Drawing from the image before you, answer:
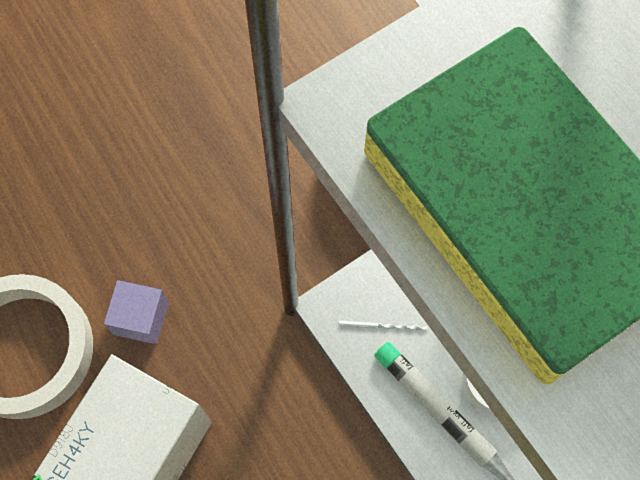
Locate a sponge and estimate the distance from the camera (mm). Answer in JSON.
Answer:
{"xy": [521, 198], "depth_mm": 319}

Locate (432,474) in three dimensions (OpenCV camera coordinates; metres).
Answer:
(0.074, 0.155, 0.609)

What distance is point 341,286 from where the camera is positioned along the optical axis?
2.136ft

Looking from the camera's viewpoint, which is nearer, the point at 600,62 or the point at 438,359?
the point at 600,62

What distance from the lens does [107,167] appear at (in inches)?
27.53

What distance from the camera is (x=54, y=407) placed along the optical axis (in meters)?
0.637

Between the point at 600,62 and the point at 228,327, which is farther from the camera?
the point at 228,327

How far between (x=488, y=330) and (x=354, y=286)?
0.323 metres

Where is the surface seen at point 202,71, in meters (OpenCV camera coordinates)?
(-0.093, -0.133, 0.727)

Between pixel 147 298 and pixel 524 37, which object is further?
pixel 147 298

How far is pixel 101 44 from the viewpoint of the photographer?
28.91 inches

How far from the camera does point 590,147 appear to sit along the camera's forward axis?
0.326 meters

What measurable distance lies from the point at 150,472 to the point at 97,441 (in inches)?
1.48

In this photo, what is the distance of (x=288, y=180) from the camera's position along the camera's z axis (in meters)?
0.433

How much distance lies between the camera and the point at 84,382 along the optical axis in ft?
2.118

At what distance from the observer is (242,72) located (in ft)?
2.383

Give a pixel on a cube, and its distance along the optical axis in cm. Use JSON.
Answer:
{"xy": [136, 312], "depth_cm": 62.9}

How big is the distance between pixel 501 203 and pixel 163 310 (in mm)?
382

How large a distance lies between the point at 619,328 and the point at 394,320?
343 mm
